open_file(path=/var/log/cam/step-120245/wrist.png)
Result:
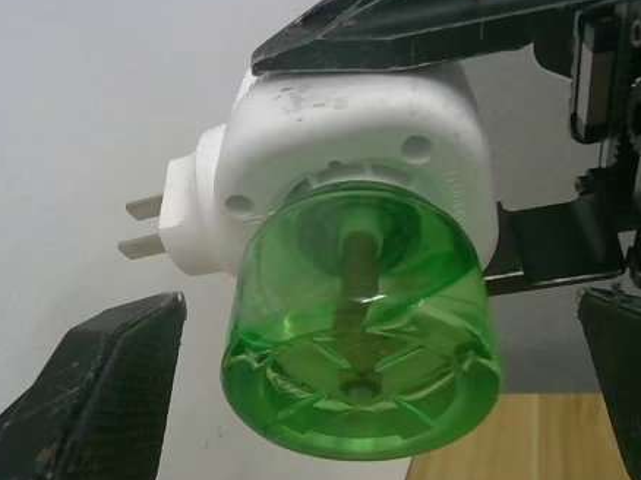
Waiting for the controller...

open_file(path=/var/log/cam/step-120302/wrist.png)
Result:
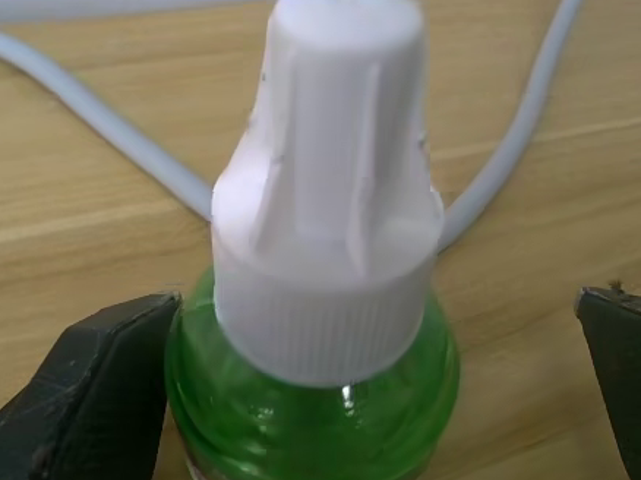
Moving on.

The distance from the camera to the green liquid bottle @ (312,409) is 0.075 metres.
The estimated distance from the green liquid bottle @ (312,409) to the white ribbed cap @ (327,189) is 0.033 metres.
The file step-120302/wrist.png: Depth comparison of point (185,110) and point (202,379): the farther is point (185,110).
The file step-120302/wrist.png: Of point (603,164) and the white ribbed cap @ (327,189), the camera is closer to the white ribbed cap @ (327,189).
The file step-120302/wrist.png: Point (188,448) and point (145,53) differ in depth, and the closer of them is point (188,448).
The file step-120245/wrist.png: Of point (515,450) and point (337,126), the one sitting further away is point (515,450).
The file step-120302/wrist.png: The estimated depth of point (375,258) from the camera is 0.060 metres.
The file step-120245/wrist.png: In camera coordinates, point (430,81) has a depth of 0.100 metres.
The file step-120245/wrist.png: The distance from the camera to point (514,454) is 0.465 metres.
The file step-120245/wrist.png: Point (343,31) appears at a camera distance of 0.099 metres.
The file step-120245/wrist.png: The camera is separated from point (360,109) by 0.097 metres.
